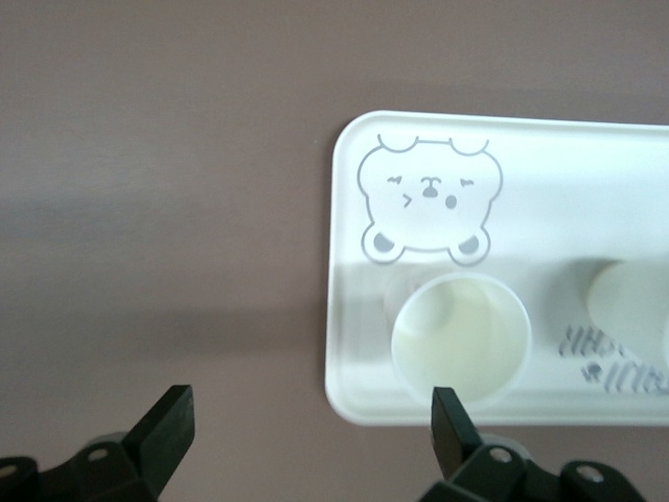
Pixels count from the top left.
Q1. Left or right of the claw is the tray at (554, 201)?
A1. Pretty sure it's right.

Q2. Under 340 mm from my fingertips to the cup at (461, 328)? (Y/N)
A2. Y

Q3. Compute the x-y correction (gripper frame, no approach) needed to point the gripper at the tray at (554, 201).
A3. Move the gripper 166 mm to the right and 90 mm up.

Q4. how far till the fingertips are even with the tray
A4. The tray is 135 mm ahead.

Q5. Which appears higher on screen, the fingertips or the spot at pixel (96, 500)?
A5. In the picture, the fingertips appear higher than the spot at pixel (96, 500).

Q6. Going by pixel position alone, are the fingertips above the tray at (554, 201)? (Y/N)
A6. N.

